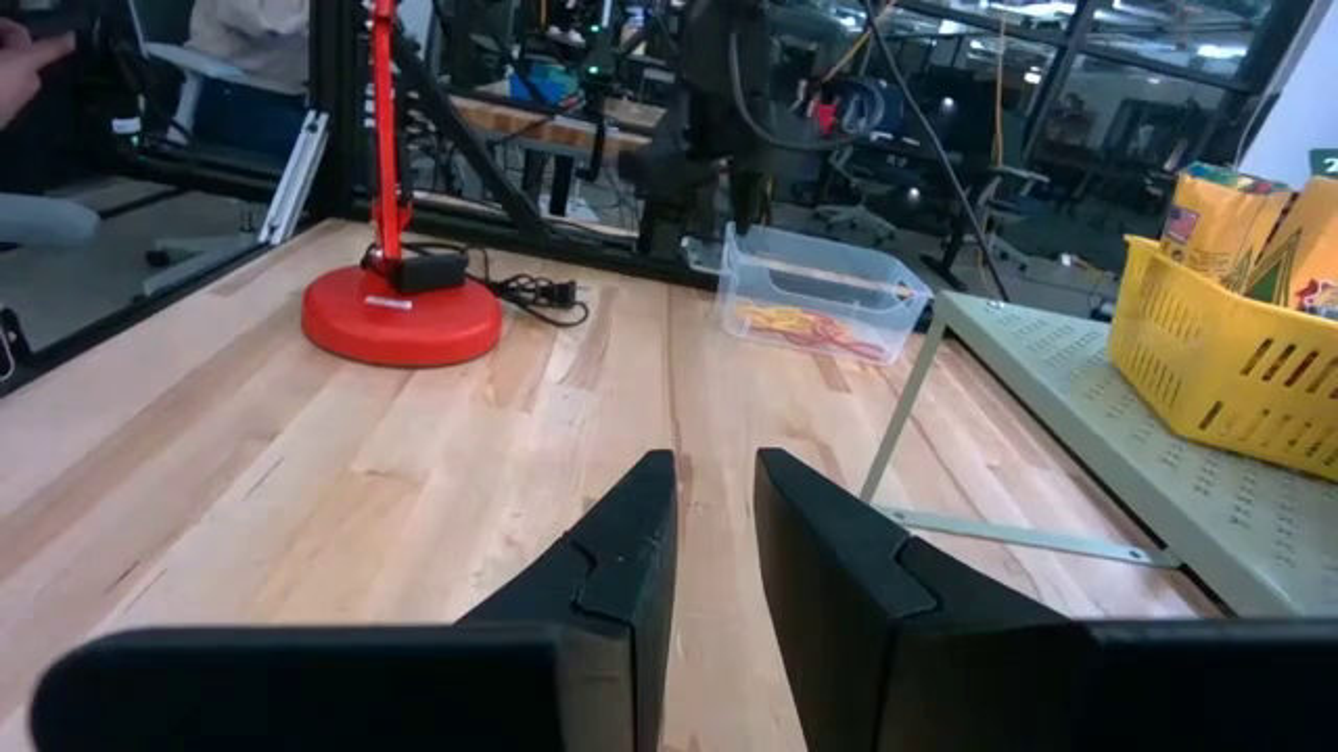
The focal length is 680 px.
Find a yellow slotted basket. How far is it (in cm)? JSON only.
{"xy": [1228, 358], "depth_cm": 24.3}
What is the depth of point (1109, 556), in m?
0.456
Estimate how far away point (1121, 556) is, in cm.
45.8
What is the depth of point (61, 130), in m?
0.683
